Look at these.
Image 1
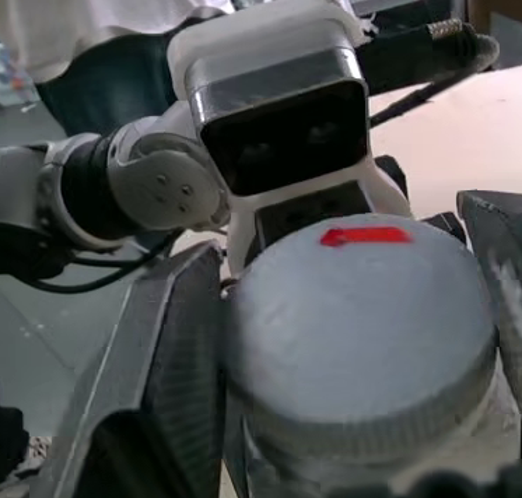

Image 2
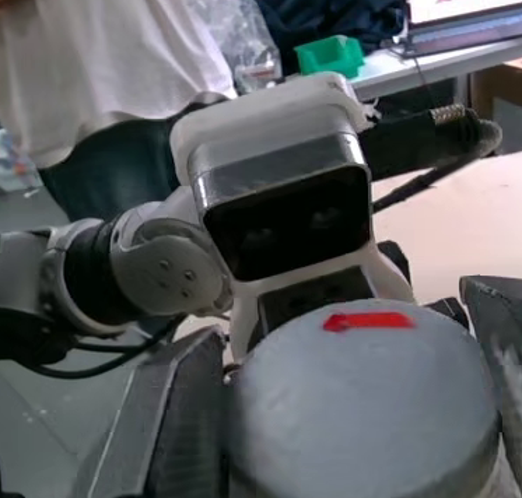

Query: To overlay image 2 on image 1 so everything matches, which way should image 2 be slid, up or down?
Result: up
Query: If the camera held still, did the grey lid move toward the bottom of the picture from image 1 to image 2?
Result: yes
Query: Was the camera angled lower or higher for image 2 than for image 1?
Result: higher
